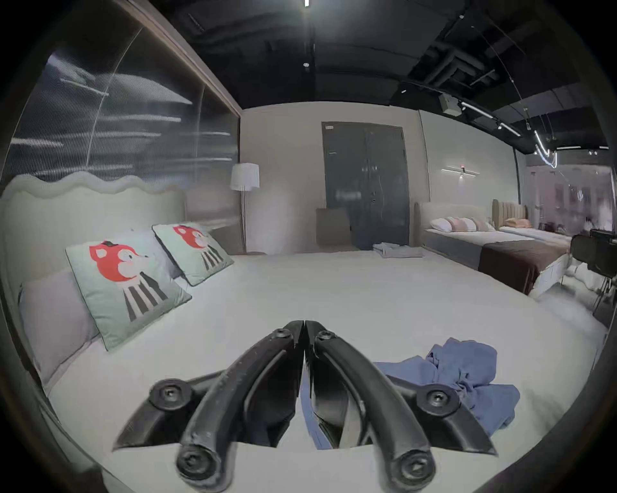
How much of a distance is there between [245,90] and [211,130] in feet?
5.23

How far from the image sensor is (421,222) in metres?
2.64

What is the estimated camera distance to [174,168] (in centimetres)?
121.8

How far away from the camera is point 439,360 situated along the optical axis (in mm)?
275

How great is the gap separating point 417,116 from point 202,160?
12.015 feet

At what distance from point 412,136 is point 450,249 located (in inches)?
83.41

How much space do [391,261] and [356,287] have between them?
437mm

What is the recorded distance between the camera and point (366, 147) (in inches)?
104.13

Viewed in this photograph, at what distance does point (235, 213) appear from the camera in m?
2.55

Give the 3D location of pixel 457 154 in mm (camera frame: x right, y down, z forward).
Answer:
(2972, -1840, 2544)

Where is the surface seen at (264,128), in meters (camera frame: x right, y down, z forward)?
(-0.738, -1.958, 2.590)

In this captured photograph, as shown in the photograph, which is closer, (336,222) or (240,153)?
(336,222)

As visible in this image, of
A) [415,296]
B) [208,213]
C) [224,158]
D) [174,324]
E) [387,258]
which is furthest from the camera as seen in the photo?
[224,158]

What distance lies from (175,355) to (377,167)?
10.528ft

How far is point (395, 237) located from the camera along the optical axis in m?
2.93

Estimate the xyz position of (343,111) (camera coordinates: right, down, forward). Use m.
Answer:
(0.580, -2.292, 2.521)

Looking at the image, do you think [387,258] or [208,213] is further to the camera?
[208,213]

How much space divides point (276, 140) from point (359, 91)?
161.3 centimetres

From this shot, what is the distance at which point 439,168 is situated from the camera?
2.62 metres

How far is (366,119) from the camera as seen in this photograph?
8.341 ft

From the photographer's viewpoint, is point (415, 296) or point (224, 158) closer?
point (415, 296)

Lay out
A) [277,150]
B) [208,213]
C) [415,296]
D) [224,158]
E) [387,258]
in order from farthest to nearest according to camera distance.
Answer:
[277,150], [224,158], [208,213], [387,258], [415,296]

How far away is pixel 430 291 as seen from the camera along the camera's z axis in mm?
602
